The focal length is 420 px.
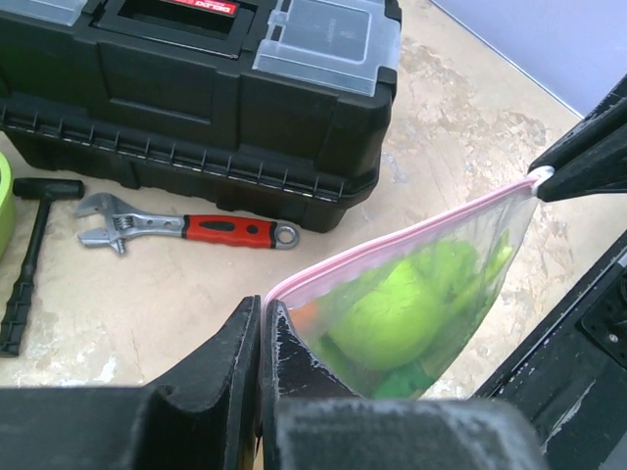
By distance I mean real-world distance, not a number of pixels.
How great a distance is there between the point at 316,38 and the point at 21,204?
378mm

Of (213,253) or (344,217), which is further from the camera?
(344,217)

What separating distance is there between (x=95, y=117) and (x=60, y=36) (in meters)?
0.076

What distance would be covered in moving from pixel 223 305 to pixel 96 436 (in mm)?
440

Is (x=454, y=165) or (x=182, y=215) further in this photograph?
(x=454, y=165)

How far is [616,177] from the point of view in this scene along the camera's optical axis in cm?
22.5

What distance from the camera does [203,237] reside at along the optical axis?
0.478 meters

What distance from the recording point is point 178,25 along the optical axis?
37.2 centimetres

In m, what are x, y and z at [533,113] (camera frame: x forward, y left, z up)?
(0.706, -0.355, 0.198)

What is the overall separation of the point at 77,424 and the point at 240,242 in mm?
459

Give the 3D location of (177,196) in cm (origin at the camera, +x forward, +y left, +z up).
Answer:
(50.7, 16.7, 4.7)

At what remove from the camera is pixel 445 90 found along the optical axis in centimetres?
69.4

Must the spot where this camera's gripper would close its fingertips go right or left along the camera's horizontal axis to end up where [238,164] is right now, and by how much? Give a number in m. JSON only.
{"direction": "left", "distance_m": 0.056}

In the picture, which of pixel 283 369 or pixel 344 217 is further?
pixel 344 217

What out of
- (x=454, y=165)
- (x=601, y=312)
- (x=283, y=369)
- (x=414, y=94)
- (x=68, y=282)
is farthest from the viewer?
(x=414, y=94)

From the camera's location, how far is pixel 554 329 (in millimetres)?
518

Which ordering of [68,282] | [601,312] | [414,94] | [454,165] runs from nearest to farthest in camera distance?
[68,282], [601,312], [454,165], [414,94]

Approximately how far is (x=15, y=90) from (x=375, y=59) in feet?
1.100

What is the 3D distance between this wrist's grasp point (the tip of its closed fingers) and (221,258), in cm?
34.6

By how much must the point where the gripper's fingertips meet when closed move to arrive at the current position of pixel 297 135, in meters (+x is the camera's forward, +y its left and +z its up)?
(0.233, -0.002, 0.115)

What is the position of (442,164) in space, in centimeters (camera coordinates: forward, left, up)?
(61.5, -18.2, 10.1)

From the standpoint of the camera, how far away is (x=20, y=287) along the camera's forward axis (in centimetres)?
40.8

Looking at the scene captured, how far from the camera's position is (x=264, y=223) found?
19.58 inches

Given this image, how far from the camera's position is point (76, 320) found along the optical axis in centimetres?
41.7

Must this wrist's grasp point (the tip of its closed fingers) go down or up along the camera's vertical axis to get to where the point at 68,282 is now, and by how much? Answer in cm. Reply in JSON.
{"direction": "down", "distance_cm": 2.6}

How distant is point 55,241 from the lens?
1.483 ft

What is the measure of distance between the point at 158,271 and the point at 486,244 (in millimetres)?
352
